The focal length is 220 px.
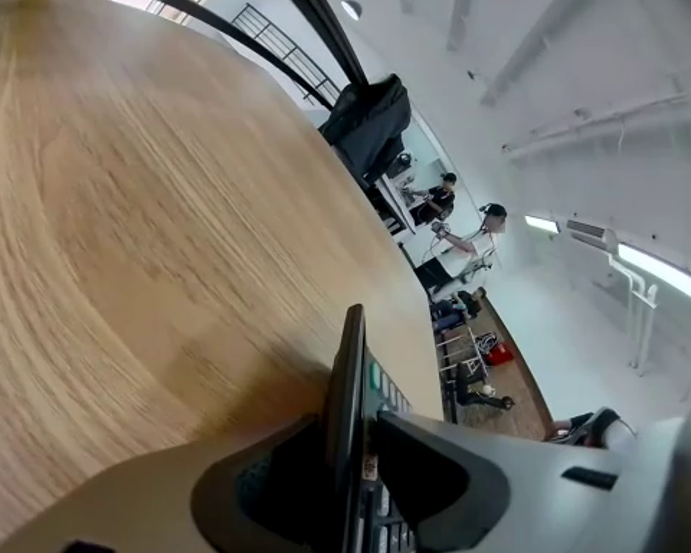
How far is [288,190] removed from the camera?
0.222 meters

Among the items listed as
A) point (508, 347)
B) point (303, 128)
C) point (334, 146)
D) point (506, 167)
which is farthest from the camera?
point (506, 167)

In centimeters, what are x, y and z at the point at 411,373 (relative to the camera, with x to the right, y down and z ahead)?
(9.0, 13.1, 27.1)

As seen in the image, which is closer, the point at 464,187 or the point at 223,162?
the point at 223,162

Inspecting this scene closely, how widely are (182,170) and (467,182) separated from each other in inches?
229.43

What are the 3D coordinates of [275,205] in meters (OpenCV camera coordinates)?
(-0.061, -0.064, 0.187)

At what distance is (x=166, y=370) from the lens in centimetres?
6.6

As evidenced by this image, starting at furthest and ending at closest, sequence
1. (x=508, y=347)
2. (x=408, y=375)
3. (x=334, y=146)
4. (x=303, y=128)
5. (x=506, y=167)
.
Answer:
(x=506, y=167)
(x=508, y=347)
(x=334, y=146)
(x=303, y=128)
(x=408, y=375)

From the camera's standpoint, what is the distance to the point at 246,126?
0.708ft

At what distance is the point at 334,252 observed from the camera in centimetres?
24.2

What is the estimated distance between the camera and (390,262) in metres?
0.447

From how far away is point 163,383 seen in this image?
6.2 cm

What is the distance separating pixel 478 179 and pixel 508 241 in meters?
1.645

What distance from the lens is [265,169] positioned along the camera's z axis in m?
0.204

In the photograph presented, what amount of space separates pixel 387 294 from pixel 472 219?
18.361 ft

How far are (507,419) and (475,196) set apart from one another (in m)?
4.655

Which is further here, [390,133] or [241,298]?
[390,133]

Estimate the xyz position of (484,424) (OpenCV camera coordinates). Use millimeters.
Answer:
(1941, 1967, 2272)

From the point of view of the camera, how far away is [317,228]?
23.4cm

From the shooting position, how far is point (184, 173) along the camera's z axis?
117mm

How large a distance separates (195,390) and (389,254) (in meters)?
0.445

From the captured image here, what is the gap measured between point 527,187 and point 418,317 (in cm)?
557.3

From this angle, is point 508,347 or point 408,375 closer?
point 408,375
